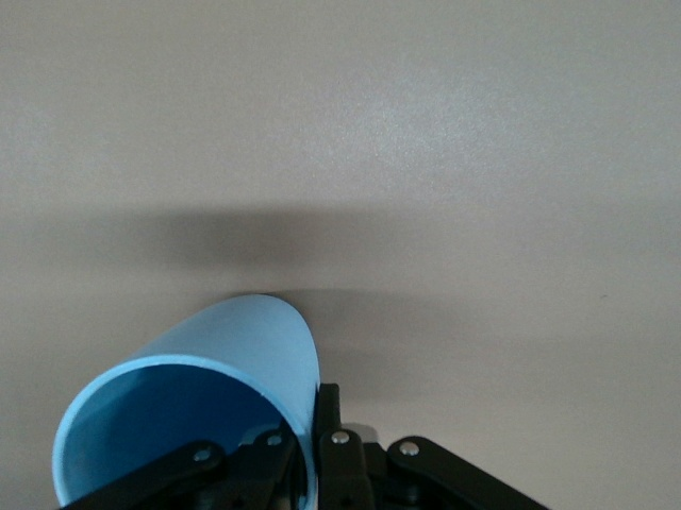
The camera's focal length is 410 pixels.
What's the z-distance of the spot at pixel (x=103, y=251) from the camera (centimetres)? 20.7 centimeters
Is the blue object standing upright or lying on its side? Lying on its side
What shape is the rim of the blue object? Round
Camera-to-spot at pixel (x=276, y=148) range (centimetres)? 19.8 centimeters
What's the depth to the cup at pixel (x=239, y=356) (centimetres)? 12.3 centimeters
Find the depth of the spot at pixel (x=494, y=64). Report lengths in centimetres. 19.0 centimeters
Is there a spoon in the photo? No
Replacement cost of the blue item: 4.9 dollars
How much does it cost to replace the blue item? Replacing the blue item costs 4.9 dollars.
